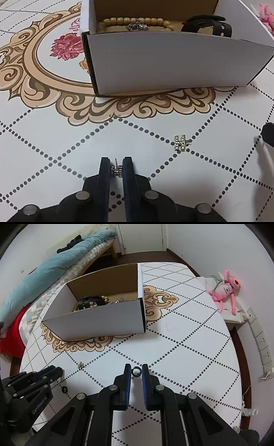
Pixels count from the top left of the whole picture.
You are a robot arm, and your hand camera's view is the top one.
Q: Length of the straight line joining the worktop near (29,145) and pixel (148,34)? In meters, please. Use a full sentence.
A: The distance separating the worktop near (29,145) and pixel (148,34) is roughly 0.128 meters.
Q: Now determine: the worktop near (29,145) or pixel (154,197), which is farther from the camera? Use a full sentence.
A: Between pixel (154,197) and the worktop near (29,145), the one that lies farther from the camera is the worktop near (29,145).
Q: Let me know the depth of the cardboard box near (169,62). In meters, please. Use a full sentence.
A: The z-distance from the camera to the cardboard box near (169,62) is 0.123 meters.
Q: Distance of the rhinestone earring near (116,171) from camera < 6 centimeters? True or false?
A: False.
